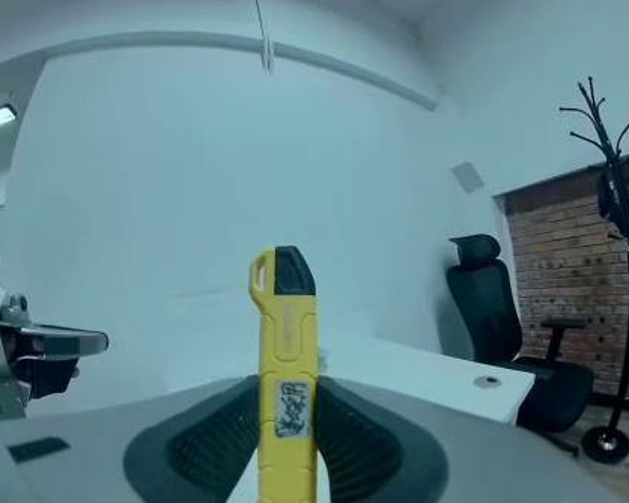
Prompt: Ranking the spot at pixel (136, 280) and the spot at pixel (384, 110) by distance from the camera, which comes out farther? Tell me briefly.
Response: My answer is the spot at pixel (384, 110).

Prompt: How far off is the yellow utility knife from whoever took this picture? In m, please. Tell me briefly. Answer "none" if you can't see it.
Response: Depth: 0.093 meters.

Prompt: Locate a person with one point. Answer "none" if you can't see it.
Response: none

